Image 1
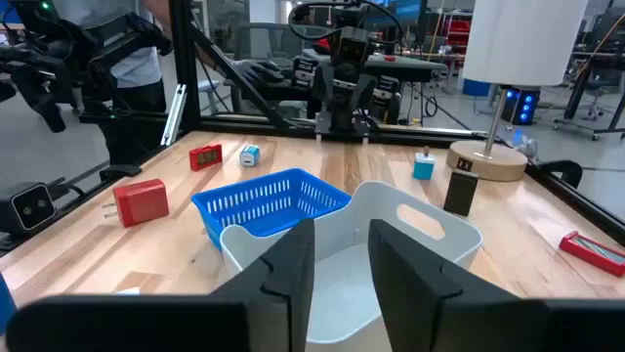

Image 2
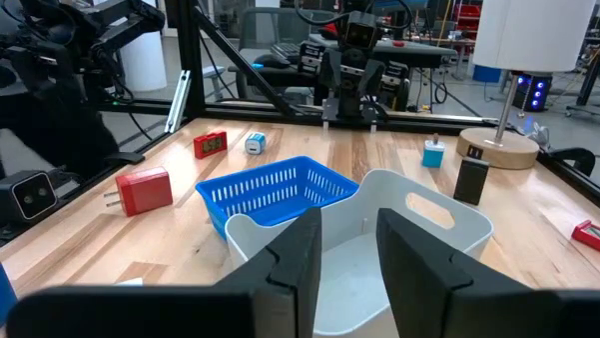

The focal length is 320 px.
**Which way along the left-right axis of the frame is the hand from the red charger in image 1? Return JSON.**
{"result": "left"}

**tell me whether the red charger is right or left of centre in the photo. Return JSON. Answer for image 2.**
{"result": "left"}

